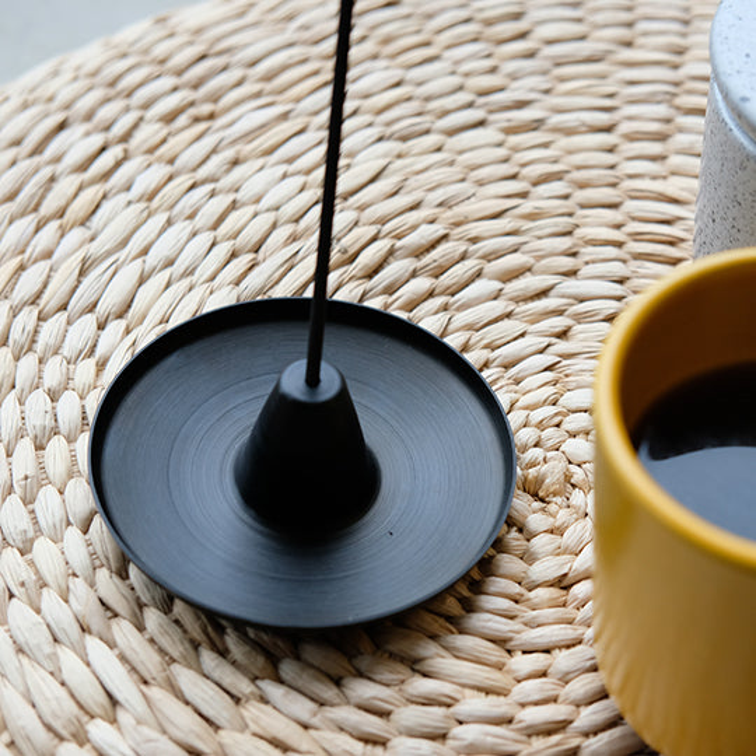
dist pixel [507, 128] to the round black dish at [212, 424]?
Around 16cm.
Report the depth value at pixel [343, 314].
57cm from the camera.
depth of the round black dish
Depth: 54cm.
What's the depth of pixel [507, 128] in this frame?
Somewhere near 64cm.
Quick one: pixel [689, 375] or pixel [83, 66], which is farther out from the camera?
I'd go with pixel [83, 66].
